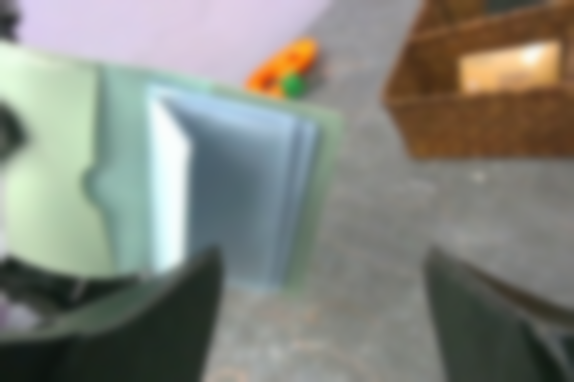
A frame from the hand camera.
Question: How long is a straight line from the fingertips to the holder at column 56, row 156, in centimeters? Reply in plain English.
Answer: About 12 cm.

